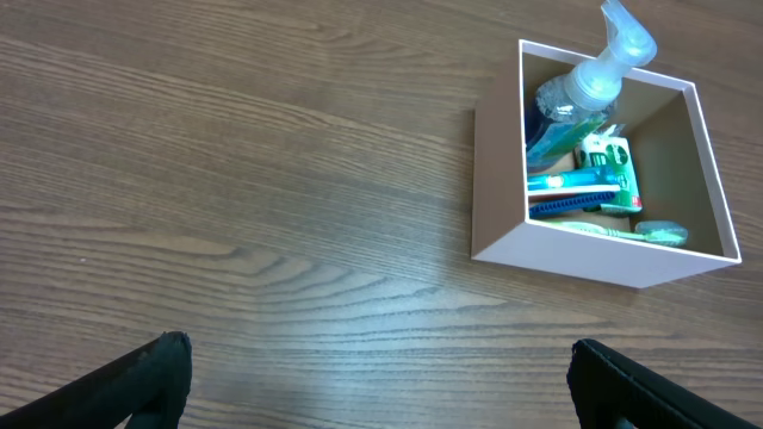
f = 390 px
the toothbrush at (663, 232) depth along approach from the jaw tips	24.2 centimetres
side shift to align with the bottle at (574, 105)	right 16.3 centimetres
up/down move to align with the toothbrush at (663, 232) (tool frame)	down 9.8 centimetres
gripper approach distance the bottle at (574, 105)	26.6 centimetres
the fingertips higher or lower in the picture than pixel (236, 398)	higher
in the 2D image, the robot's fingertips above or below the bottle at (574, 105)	below
